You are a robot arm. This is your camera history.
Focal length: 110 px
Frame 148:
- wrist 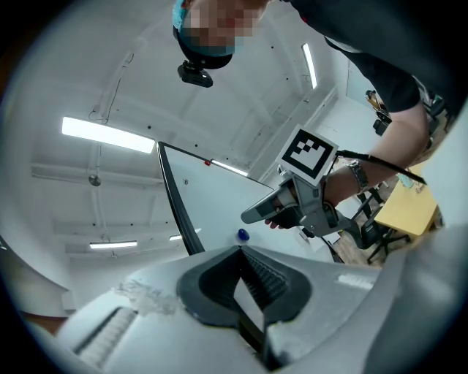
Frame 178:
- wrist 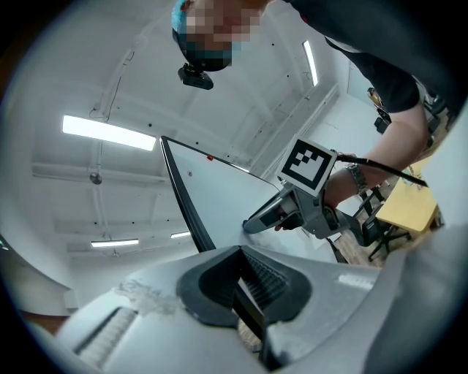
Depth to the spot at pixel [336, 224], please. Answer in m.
It's about 0.14 meters away.

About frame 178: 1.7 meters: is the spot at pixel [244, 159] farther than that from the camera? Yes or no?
yes

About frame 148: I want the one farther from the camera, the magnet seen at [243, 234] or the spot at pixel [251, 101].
The spot at pixel [251, 101] is farther.

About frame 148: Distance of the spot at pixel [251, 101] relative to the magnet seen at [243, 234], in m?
The distance is about 3.19 meters.

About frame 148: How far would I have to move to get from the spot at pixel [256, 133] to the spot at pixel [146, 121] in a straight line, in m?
~2.89 meters

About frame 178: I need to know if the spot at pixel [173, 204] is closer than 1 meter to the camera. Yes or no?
no

